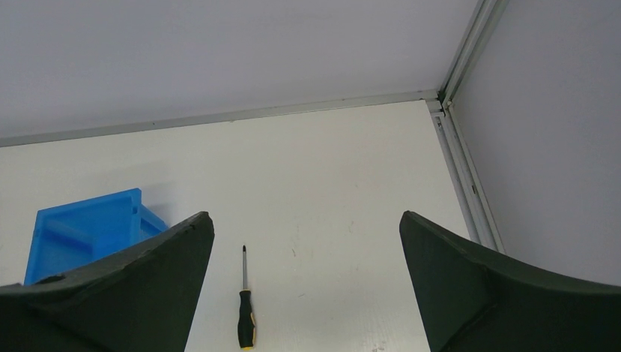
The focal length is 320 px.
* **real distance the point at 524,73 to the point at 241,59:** 439 mm
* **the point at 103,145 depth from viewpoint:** 660 mm
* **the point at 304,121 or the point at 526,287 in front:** The point at 526,287
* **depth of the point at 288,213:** 566 mm
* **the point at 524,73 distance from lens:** 454 mm
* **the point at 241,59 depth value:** 560 mm
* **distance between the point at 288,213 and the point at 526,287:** 510 mm
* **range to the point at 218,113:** 676 mm
